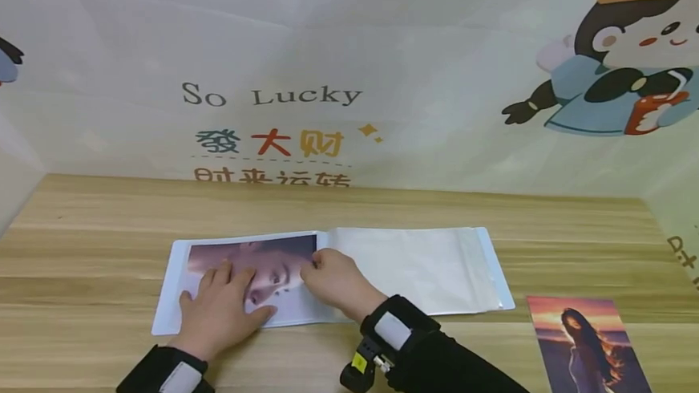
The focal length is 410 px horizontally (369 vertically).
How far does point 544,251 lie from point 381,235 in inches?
10.16

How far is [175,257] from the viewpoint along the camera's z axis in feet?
1.95

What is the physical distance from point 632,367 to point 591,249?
0.629 feet

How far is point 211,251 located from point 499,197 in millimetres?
470

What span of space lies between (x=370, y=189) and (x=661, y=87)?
43.1 centimetres

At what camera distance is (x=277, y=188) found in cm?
68.9

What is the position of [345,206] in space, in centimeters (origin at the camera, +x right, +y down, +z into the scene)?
(-0.5, 1.7, 66.5)

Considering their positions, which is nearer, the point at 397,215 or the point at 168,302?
the point at 168,302

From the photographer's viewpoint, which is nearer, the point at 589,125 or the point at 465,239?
the point at 589,125

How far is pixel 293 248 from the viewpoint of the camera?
0.59 metres

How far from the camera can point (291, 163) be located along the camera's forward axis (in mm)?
639

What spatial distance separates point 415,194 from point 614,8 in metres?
0.40

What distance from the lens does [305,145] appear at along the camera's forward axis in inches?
23.35

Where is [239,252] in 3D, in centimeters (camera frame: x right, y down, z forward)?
(-15.5, 8.6, 59.9)

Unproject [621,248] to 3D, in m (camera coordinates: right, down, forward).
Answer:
(0.431, 0.092, 0.646)

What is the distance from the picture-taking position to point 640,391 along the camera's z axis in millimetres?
509

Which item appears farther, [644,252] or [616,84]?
[644,252]

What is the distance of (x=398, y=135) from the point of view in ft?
1.90

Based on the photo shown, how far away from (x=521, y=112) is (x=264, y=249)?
40.5cm

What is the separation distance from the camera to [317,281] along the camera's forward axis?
45.8 centimetres

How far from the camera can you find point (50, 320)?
0.53 m

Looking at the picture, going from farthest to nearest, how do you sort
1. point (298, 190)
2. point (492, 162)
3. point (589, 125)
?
point (298, 190) → point (492, 162) → point (589, 125)

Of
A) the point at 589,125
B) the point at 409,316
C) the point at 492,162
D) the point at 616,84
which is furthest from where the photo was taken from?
the point at 492,162
